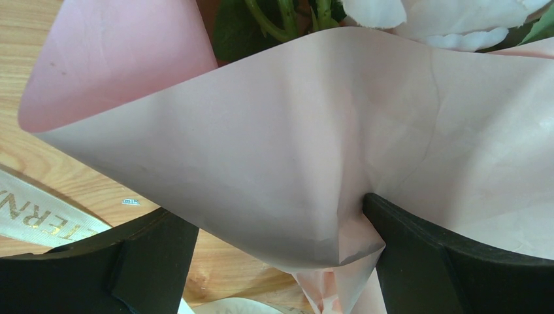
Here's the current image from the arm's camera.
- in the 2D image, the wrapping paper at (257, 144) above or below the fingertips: Above.
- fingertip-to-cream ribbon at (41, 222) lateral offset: Left: 12.2 centimeters.
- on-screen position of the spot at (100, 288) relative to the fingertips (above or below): Below.
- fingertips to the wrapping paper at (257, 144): 5.4 centimeters.
